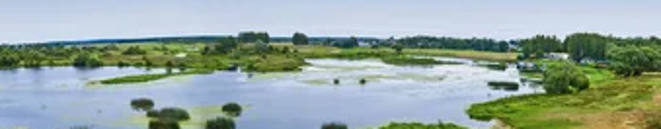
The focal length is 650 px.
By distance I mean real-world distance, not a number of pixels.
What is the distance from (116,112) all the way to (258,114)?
535 inches

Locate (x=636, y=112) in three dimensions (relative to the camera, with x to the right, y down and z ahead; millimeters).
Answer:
(27062, 4226, 55430)

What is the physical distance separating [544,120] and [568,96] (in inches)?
984

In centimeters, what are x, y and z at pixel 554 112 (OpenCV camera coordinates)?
(2052, 437, 5818)

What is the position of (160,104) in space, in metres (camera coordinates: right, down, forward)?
(-17.67, 4.20, 71.36)

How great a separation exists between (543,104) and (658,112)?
14038 mm

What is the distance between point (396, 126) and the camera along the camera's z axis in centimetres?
4939

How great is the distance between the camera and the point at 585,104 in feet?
212

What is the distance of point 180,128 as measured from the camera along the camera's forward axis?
5281cm

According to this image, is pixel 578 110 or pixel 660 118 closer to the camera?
pixel 660 118

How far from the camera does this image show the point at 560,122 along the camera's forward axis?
50928mm

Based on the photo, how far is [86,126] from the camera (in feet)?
182

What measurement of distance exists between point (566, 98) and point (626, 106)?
12.3 meters

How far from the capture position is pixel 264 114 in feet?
208

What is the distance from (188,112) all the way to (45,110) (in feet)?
49.0

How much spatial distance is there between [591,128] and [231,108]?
113 ft

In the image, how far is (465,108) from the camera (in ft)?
228

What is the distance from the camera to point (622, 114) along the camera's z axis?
5443 cm

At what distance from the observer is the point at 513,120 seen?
180ft
